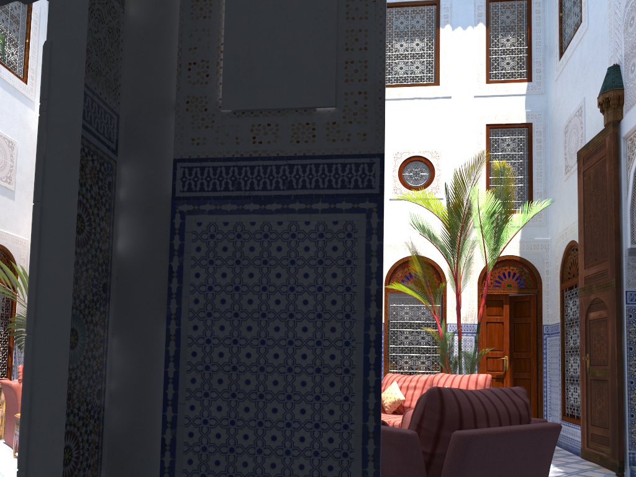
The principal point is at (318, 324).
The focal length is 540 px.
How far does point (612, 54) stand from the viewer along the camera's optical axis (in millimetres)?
4097

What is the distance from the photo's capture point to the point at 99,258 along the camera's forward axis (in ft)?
3.83

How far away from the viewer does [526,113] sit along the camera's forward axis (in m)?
5.73

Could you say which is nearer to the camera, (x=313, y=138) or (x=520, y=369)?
(x=313, y=138)

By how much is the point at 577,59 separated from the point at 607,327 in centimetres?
257

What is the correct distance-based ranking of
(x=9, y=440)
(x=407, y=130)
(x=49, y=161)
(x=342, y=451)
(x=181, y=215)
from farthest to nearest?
1. (x=407, y=130)
2. (x=9, y=440)
3. (x=181, y=215)
4. (x=342, y=451)
5. (x=49, y=161)

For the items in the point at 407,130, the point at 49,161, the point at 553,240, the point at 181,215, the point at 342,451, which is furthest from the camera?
the point at 407,130

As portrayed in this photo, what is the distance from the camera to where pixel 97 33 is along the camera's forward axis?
1.15 metres

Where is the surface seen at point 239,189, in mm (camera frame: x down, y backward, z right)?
(-299, -1201, -173)

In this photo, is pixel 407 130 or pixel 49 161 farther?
pixel 407 130

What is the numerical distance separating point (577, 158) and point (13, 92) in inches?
224

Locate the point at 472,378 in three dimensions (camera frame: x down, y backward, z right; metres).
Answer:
(0.42, -4.20, 1.20)

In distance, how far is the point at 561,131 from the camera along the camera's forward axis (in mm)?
5293

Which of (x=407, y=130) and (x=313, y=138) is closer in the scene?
(x=313, y=138)

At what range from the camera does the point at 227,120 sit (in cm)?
122

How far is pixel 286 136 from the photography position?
1198 mm

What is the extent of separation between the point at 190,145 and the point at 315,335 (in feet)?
1.68

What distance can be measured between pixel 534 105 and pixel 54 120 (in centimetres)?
584

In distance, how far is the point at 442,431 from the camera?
1748 millimetres

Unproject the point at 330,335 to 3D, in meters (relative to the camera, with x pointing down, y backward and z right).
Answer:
(0.02, -1.15, 0.03)

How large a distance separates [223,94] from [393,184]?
191 inches

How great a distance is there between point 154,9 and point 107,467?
1.06m

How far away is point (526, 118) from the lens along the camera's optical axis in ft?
18.8
